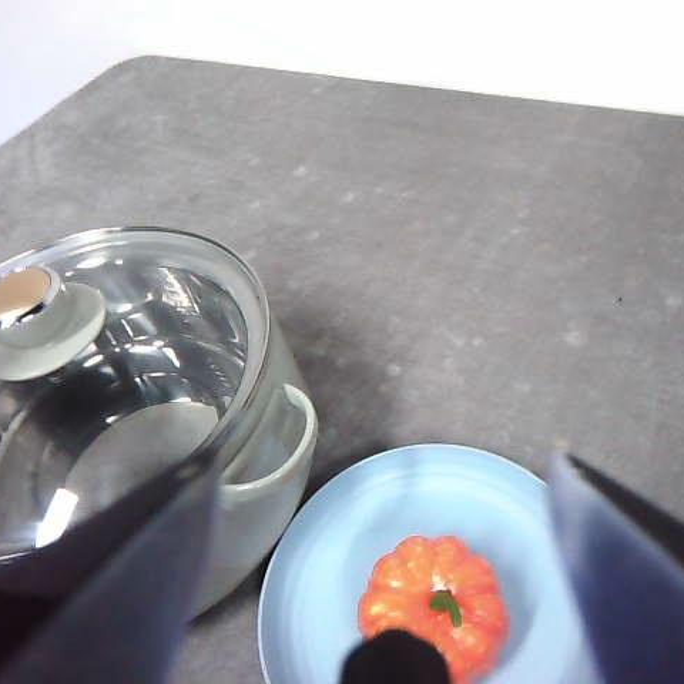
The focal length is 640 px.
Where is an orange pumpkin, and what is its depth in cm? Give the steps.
Position in the image: (435, 590)
Edge pixels: (373, 567), (505, 636)
Size in pixels = √((505 − 373)² + (636 − 567)²) = 149 px
Physical size ≈ 7.5 cm
Depth = focal length × physical size / size in pixels = 640 × 7.5 / 149 = 32.2 cm
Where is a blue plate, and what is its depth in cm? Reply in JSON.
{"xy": [428, 490], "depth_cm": 42.9}
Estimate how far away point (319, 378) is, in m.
0.51
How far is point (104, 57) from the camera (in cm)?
100.7
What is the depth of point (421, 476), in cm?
43.0
